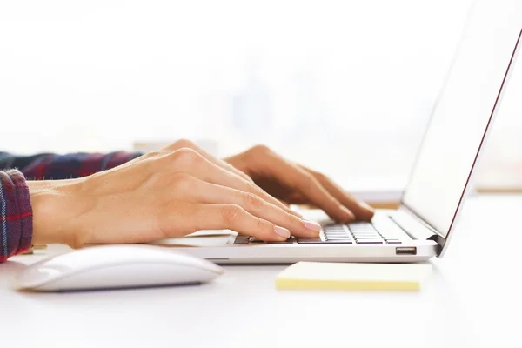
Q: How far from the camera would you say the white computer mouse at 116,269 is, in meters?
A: around 0.48 meters
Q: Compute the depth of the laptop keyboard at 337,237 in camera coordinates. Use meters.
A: around 0.59 meters
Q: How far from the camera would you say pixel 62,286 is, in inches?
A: around 19 inches
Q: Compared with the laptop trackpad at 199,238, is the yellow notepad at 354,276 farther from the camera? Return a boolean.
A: false
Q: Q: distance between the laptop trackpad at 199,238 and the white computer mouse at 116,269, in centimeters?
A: around 15 centimeters
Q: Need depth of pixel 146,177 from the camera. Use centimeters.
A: around 60 centimeters
